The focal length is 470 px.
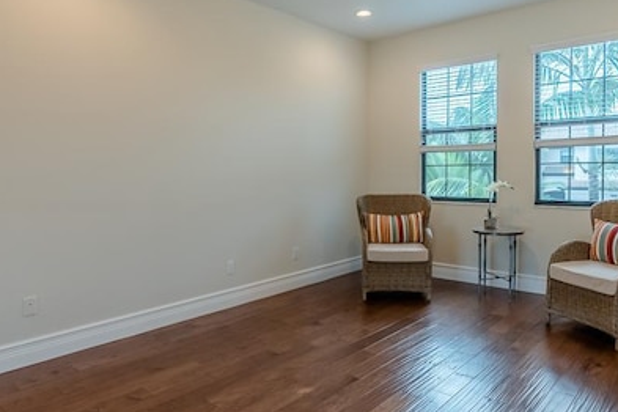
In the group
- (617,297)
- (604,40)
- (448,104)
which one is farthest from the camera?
(448,104)

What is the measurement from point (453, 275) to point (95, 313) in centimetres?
348

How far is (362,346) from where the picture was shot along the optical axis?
10.8ft

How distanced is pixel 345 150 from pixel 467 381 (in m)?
3.17

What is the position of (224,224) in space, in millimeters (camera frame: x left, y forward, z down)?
(737, 4186, 148)

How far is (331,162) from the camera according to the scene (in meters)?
5.22

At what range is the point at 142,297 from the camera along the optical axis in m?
3.66

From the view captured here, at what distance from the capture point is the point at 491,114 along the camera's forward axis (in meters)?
4.71

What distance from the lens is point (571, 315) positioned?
348 centimetres

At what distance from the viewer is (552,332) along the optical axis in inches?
137

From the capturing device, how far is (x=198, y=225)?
3989 millimetres

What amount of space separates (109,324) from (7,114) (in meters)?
1.56

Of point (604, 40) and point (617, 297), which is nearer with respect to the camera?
point (617, 297)

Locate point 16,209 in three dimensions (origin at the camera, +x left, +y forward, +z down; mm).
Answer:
(1805, 2996, 16)

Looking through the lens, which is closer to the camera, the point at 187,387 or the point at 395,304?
the point at 187,387

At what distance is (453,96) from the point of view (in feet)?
16.3

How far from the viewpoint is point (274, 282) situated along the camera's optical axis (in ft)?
15.2

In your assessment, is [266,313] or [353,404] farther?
[266,313]

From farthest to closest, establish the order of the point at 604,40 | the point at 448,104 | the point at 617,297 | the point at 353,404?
the point at 448,104 → the point at 604,40 → the point at 617,297 → the point at 353,404

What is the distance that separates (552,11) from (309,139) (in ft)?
8.55

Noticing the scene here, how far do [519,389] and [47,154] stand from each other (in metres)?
3.18

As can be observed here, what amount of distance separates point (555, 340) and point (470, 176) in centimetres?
203

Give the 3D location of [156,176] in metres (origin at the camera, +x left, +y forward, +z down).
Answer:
(1.17, 3.68, -0.23)
